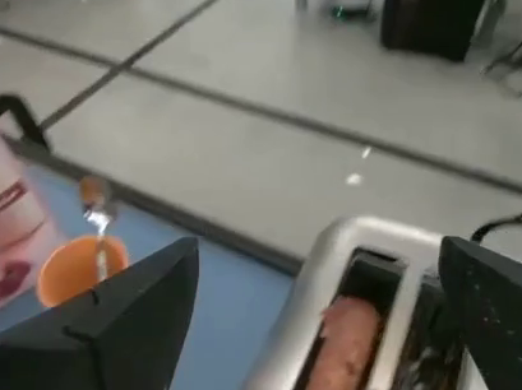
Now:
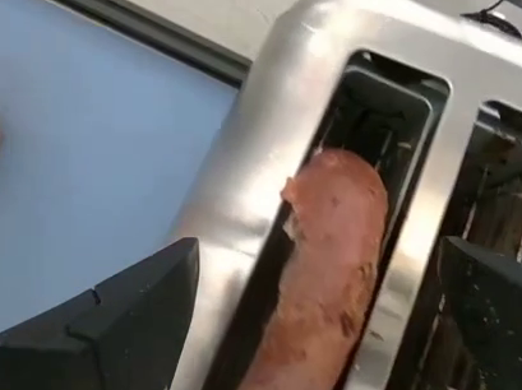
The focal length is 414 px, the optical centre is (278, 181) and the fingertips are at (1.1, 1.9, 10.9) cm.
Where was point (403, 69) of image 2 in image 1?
[382, 257]
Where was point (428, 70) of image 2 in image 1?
[394, 255]
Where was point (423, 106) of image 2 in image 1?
[396, 276]
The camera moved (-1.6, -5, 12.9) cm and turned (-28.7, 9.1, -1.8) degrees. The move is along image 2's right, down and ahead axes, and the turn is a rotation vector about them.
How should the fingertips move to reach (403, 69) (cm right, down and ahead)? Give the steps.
Same point in image 1: (382, 257)
Lens distortion: small
Corrected for the turn = (382, 257) rotated by (28.7, -9.1, 1.8) degrees = (316, 47)
Parallax in x = 316 - 403 = -87 px
Pixels from centre = 316 - 278 = 38 px
Depth = (focal length * move right - pixels from centre * move ahead) / parallax = (414 * (-1.6) - 38 * 12.9) / (-87) = (-662.4 - 490.2) / (-87) = -1152.6 / (-87) = 13.2 cm
Right of the camera = (x - centre x) * depth / focal length = (403 - 278) * 13.2 / 414 = 4.0 cm
Down from the camera = (y - centre y) * depth / focal length = (69 - 181) * 13.2 / 414 = -3.6 cm
From the fingertips = (right, down, depth) - fingertips = (4.0, -3.6, 13.2) - (1.1, 1.9, 10.9) = (2.9, -5.5, 2.3) cm
Between the fingers? no
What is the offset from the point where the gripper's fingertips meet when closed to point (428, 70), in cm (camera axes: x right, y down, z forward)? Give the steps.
Same point in image 1: (394, 255)
Lens distortion: small
Corrected for the turn = (394, 255) rotated by (28.7, -9.1, 1.8) degrees = (328, 45)
Parallax in x = 328 - 428 = -100 px
Pixels from centre = 328 - 278 = 50 px
Depth = (focal length * move right - pixels from centre * move ahead) / parallax = (414 * (-1.6) - 50 * 12.9) / (-100) = (-662.4 - 645) / (-100) = -1307.4 / (-100) = 13.1 cm
Right of the camera = (x - centre x) * depth / focal length = (428 - 278) * 13.1 / 414 = 4.7 cm
Down from the camera = (y - centre y) * depth / focal length = (70 - 181) * 13.1 / 414 = -3.5 cm
From the fingertips = (right, down, depth) - fingertips = (4.7, -3.5, 13.1) - (1.1, 1.9, 10.9) = (3.6, -5.4, 2.2) cm
Between the fingers? no
